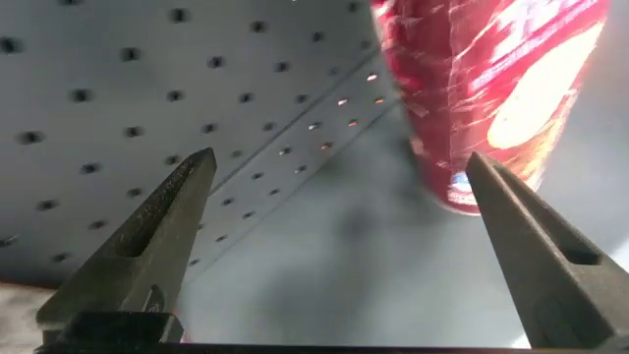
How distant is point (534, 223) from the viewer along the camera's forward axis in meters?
0.085

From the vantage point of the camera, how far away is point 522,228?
0.289ft

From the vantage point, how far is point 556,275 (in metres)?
0.074

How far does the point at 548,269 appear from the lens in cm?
7.7

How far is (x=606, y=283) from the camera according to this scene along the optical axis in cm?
6.9

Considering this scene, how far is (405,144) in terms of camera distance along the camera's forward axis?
0.748ft

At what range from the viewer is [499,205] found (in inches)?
3.93

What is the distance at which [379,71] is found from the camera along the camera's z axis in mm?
215
